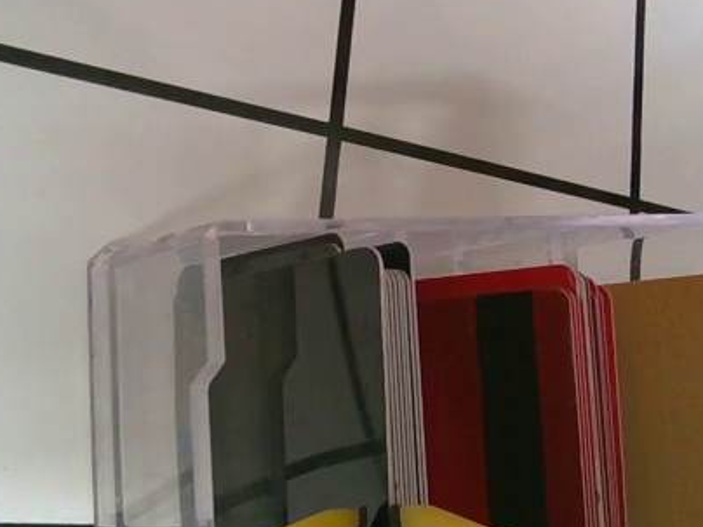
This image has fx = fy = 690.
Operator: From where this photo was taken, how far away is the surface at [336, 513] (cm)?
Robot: around 8.5 centimetres
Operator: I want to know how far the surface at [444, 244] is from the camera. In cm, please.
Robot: around 18.5 centimetres
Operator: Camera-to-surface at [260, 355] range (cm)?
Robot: around 12.1 centimetres
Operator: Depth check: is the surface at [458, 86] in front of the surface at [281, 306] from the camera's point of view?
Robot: no
